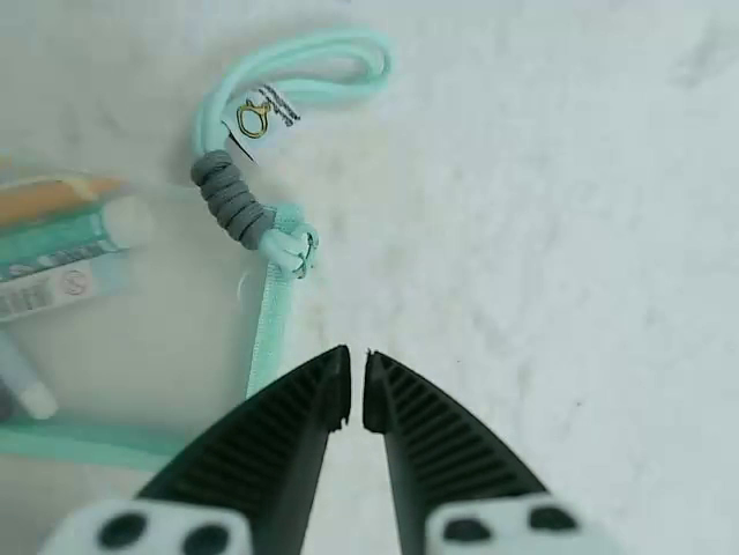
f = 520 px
Tell me if the grey knot at pixel (231, 197) is nearer to the camera than 390mm. Reply YES or NO.
=> YES.
How far do you reckon point (537, 237) is from the grey knot at pixel (231, 197)? Roughly is fine.
=> About 131mm.
quick q: point (356, 256) under 400mm from the cam? Reply YES or NO.
=> YES.
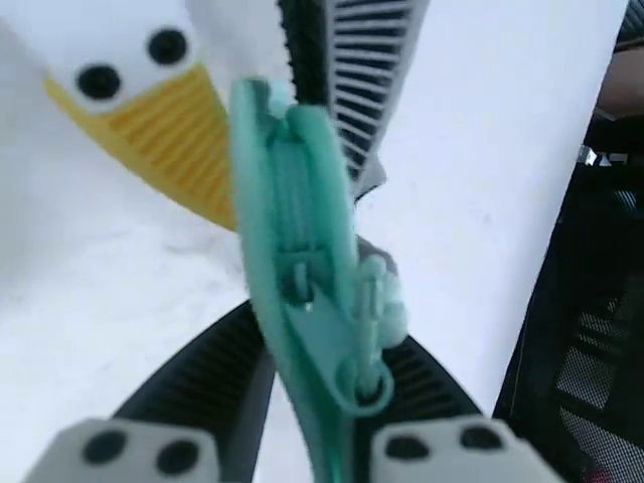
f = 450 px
Tell me if the zipper at pixel (301, 273) is nearer to the camera than 60mm. Reply YES or NO.
=> NO.
How far do you reckon point (68, 306) is from the zipper at pixel (301, 273)? Roughly is fine.
=> About 192mm.
quick q: point (286, 432) under 800mm from the cam? Reply YES or NO.
=> YES.
